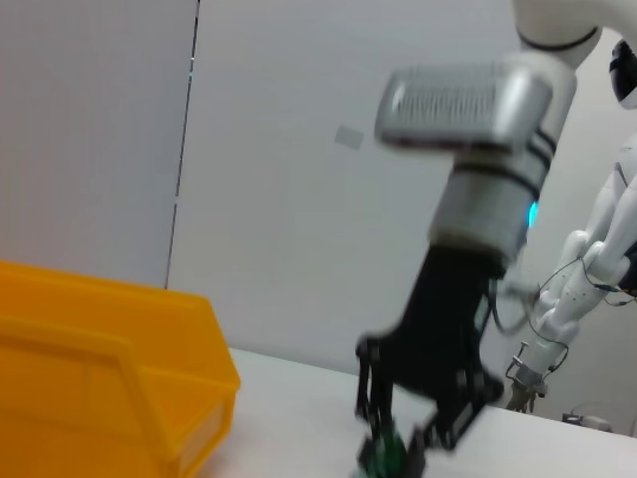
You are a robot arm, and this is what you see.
[INFO] the spot at column 198, row 183 depth from viewpoint: 849 mm
[INFO] farther one between the spot at column 584, row 98 and the spot at column 259, row 68: the spot at column 584, row 98
[INFO] the spot at column 335, row 282 distance to camera: 823 mm
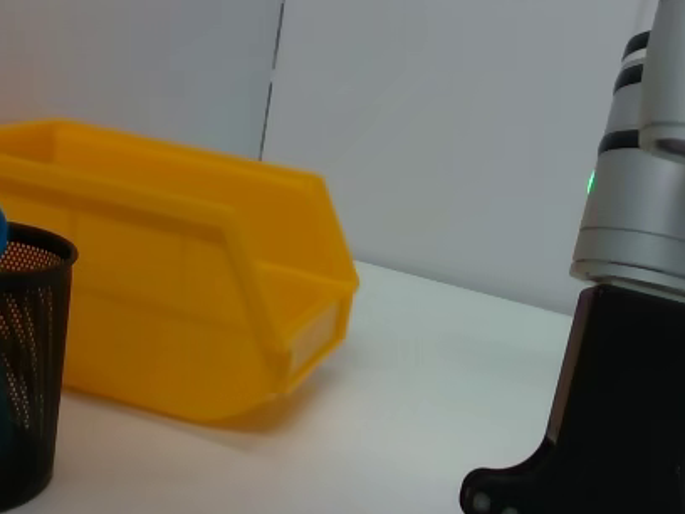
[INFO] the spot at column 353, row 276 depth from viewpoint: 610 mm
[INFO] farther one between the spot at column 303, row 405 and the spot at column 469, row 39: the spot at column 469, row 39
[INFO] the spot at column 89, row 128 distance to camera: 645 mm
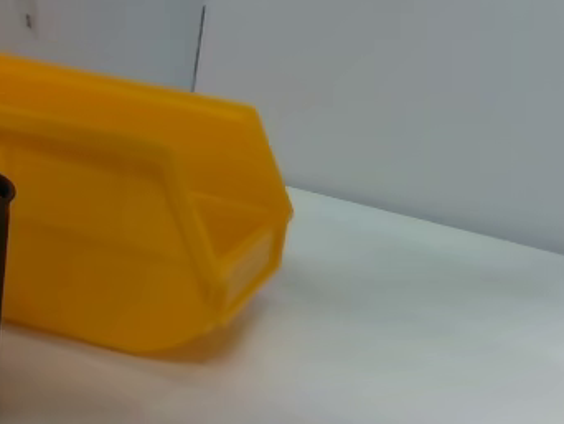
[INFO] the spot at column 492, row 327 depth from viewpoint: 656 mm
[INFO] farther one between the spot at column 157, row 226 and the spot at column 0, row 71: the spot at column 0, row 71
[INFO] the spot at column 378, row 98 distance to camera: 886 mm
